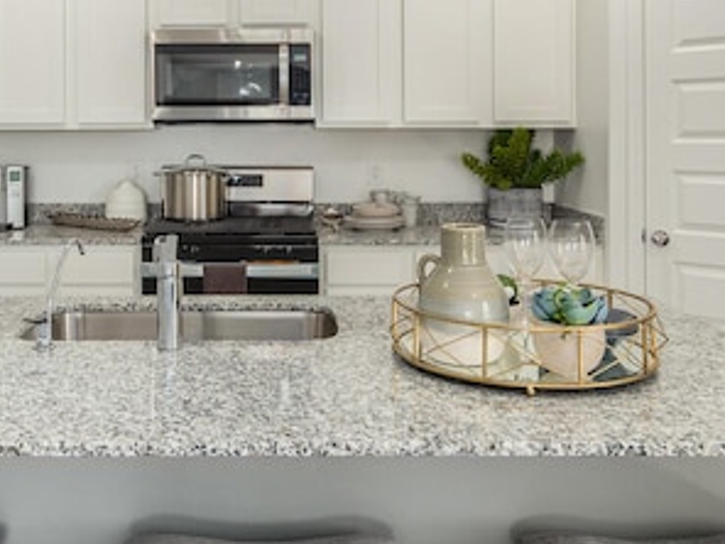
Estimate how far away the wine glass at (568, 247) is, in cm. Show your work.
Opposite edges: (571, 218), (571, 283)
Real span ≈ 11.0 cm
Span in pixels = 283 - 218 = 65 px
Focal length ≈ 800 px
Depth = focal length * real span / span in pixels = 800 * 11.0 / 65 = 135.4 cm
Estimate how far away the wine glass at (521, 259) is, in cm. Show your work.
Opposite edges: (523, 220), (525, 296)
Real span ≈ 13.3 cm
Span in pixels = sqrt((525 - 523)^2 + (296 - 220)^2) = 76 px
Depth = focal length * real span / span in pixels = 800 * 13.3 / 76 = 140.0 cm
